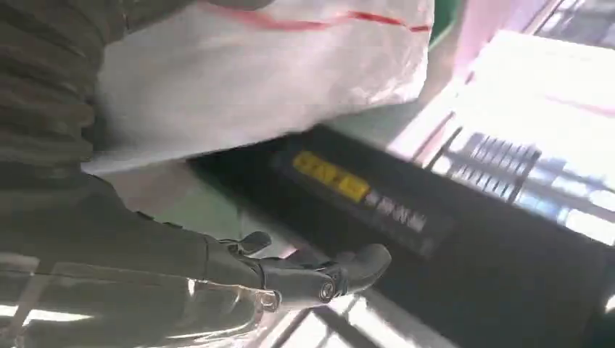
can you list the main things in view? robot hand, white plastic bag, black panel with a yellow label
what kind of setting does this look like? it looks like a bright industrial space with some dark equipment and a green surface.
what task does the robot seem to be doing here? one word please sorting
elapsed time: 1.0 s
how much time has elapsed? 1.0 s
What distance separates the spot seen at 435,247 from the camera in inches? A rough figure will do. Reply in plain English. 10 in.
